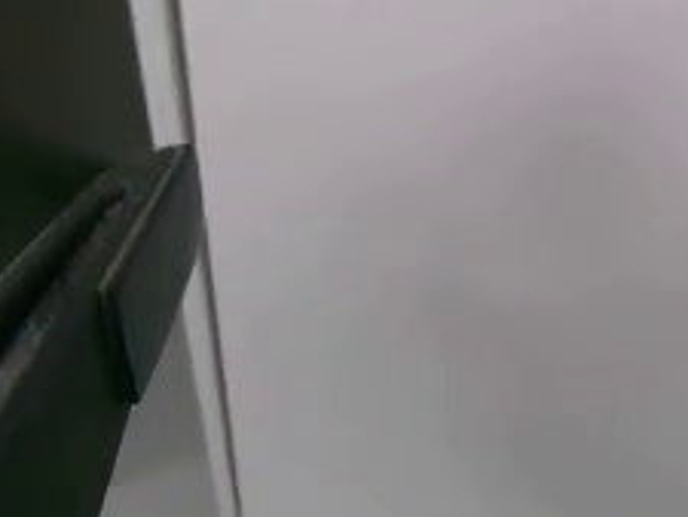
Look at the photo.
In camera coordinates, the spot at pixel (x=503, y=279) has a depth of 33.0 centimetres.
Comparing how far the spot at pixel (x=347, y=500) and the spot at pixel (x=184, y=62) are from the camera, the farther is the spot at pixel (x=347, y=500).
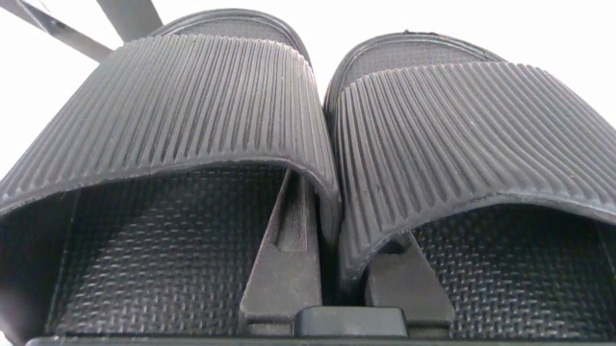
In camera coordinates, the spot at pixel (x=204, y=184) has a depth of 10.7 centimetres.
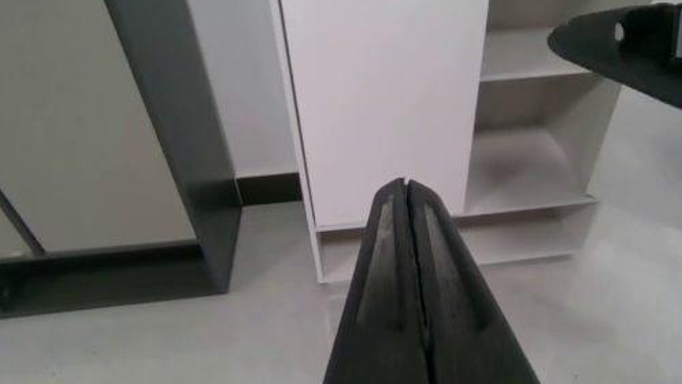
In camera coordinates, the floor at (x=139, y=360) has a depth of 76.6 centimetres.
